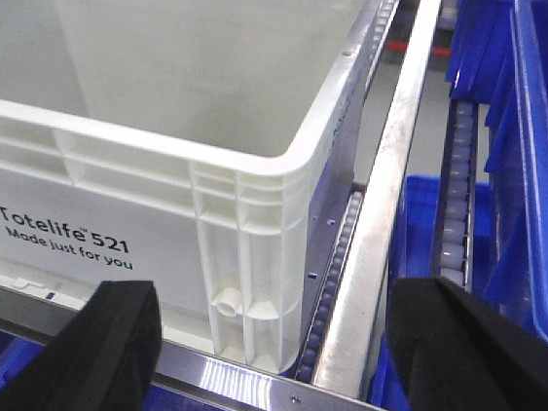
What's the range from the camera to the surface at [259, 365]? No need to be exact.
380 mm
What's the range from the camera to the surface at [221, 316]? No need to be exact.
357 mm
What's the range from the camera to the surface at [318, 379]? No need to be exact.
372 mm
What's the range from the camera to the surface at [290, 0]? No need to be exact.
460 mm
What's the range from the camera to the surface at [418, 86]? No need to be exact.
672 mm
